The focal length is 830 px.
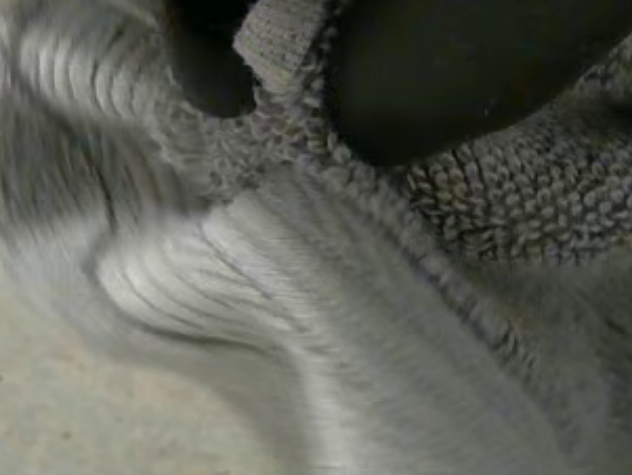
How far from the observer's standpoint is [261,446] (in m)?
0.54

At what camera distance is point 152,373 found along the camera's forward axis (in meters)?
0.55

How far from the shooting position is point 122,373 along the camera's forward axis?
551 millimetres

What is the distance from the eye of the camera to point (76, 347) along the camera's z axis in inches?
21.84

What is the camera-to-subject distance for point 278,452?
1.779ft

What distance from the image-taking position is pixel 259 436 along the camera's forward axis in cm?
54.3

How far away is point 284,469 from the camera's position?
0.54 metres

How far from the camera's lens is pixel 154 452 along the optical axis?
0.54 meters

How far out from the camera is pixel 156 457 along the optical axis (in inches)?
21.23
